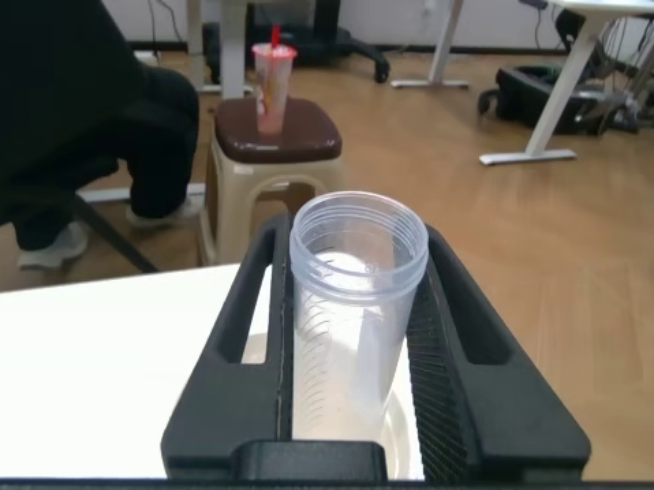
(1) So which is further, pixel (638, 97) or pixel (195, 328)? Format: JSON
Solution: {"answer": "pixel (638, 97)"}
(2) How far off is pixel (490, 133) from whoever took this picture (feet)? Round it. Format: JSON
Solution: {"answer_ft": 8}
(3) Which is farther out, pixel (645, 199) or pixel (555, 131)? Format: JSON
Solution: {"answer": "pixel (555, 131)"}
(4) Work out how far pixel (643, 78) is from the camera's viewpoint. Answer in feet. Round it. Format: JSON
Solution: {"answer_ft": 9}
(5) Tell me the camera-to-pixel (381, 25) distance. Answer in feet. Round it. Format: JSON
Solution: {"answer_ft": 10}
